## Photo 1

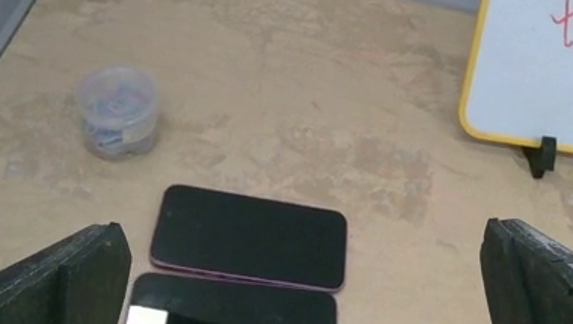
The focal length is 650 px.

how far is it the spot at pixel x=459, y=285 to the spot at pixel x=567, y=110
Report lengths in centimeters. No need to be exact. 20
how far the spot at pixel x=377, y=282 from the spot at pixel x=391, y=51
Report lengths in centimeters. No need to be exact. 26
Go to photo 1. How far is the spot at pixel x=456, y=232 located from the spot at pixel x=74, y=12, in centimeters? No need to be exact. 41
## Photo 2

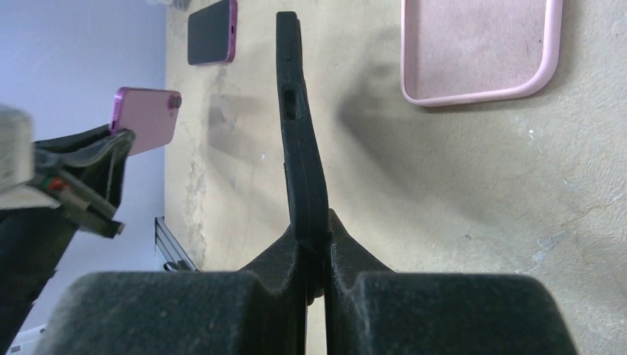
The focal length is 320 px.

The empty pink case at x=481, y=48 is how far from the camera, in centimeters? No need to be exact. 16
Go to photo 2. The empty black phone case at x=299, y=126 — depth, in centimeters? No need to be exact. 12
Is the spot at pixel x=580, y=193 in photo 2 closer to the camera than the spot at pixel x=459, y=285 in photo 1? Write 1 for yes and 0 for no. 1
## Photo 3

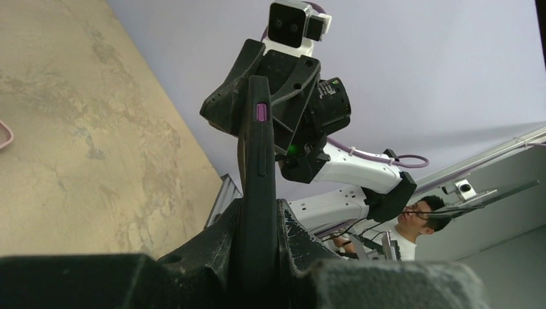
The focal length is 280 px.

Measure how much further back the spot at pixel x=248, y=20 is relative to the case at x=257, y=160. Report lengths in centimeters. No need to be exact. 58
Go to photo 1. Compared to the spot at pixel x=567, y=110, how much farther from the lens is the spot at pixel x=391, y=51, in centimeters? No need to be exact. 9
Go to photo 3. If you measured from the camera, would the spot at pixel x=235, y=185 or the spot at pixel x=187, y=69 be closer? spot at pixel x=187, y=69
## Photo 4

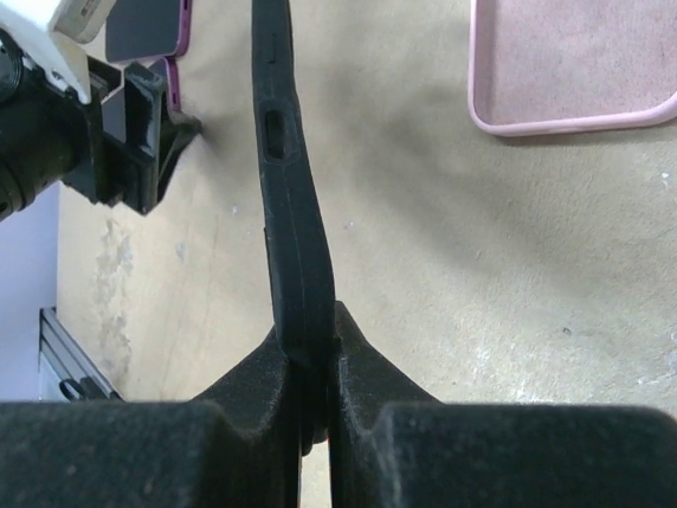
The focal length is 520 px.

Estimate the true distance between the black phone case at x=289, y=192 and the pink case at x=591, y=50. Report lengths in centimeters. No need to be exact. 12
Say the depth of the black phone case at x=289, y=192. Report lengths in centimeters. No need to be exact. 11
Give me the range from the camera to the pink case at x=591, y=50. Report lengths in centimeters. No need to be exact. 17
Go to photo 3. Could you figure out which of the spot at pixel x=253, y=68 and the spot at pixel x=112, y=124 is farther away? spot at pixel x=112, y=124
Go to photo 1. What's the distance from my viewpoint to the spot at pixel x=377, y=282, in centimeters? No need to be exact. 50
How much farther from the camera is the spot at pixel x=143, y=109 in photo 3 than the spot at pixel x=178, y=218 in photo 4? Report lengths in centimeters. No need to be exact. 19
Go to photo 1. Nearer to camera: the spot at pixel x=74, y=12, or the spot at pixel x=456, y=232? spot at pixel x=456, y=232
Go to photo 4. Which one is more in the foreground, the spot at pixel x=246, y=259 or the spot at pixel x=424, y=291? spot at pixel x=424, y=291
